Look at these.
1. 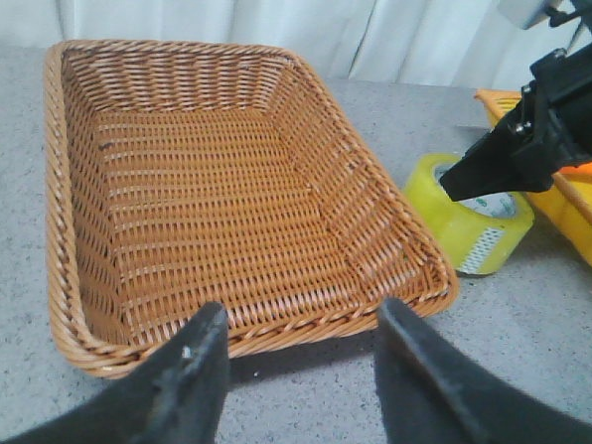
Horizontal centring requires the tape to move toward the left.
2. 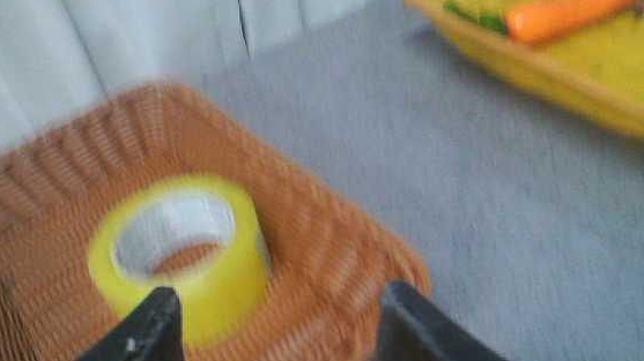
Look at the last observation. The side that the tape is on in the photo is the left.
